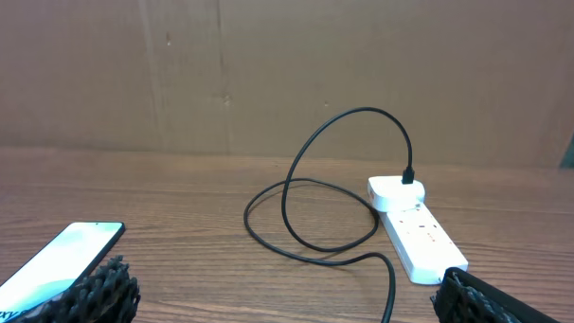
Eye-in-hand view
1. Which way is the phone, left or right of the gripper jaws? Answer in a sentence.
Measured against the claw, the phone lies left.
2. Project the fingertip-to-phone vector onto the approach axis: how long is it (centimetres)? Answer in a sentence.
The forward distance from the fingertips along the tool axis to the phone is 20.7cm.
